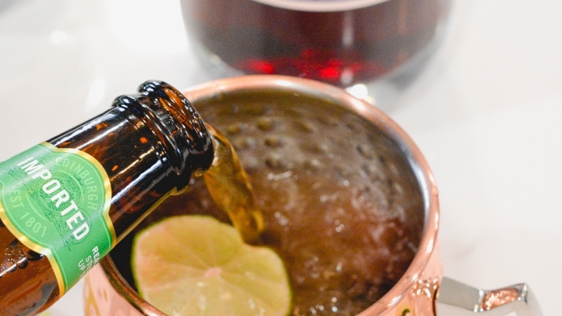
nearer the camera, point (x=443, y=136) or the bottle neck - The bottle neck.
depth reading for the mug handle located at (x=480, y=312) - 33.5 cm.
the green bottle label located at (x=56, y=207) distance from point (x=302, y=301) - 9.5 cm.
